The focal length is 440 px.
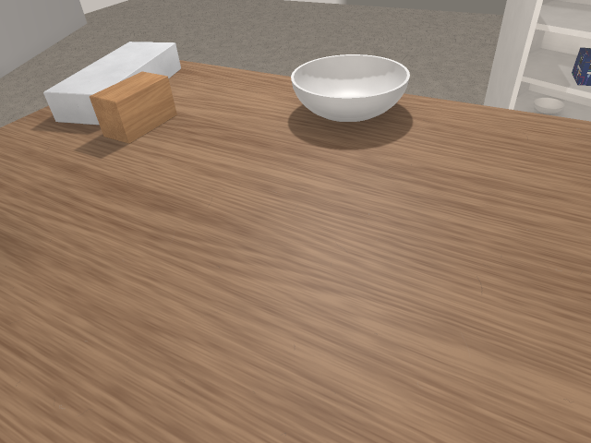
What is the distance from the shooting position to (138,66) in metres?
0.568

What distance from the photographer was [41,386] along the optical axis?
256 mm

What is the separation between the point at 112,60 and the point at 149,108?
0.158 m

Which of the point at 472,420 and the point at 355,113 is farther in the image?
the point at 355,113

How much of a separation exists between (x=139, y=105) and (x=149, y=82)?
1.21 inches

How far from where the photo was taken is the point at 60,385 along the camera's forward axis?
0.256 m

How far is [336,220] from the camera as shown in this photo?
0.361 metres

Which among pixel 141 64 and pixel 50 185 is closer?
pixel 50 185

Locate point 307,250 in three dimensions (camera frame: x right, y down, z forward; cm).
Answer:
(0.9, 2.2, 33.4)

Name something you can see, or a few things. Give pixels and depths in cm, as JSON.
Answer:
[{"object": "block", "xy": [134, 106], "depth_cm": 47.7}, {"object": "box", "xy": [106, 74], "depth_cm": 55.3}, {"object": "bowl", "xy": [350, 83], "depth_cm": 54.9}]

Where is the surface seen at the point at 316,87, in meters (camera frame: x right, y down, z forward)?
(0.026, -0.165, 0.539)

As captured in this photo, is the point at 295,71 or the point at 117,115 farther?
the point at 295,71

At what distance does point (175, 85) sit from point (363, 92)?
0.868ft

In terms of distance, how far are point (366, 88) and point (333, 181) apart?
0.194 m

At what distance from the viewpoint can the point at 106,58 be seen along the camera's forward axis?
1.978ft

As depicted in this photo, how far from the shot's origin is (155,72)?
1.979 feet

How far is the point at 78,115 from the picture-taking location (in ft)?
1.729

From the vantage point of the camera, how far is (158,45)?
2.087 ft
